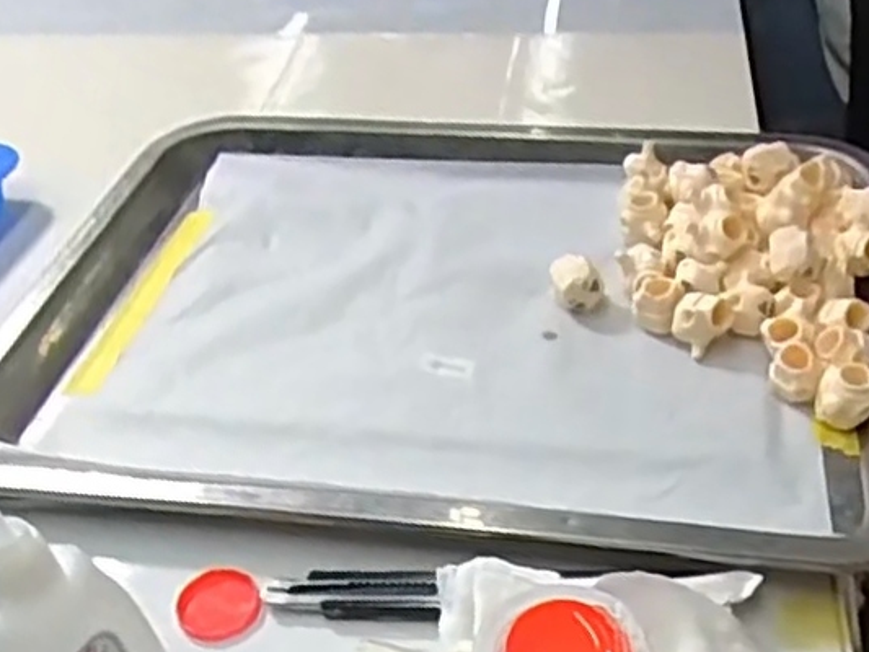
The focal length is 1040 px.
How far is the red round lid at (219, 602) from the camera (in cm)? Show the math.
Endpoints: (175, 606), (263, 606)
Physical size ≈ 2.8 cm
Apparent size = 263 − 175 = 88 px
Depth = focal length × physical size / apparent size = 1040 × 2.8 / 88 = 33.1 cm
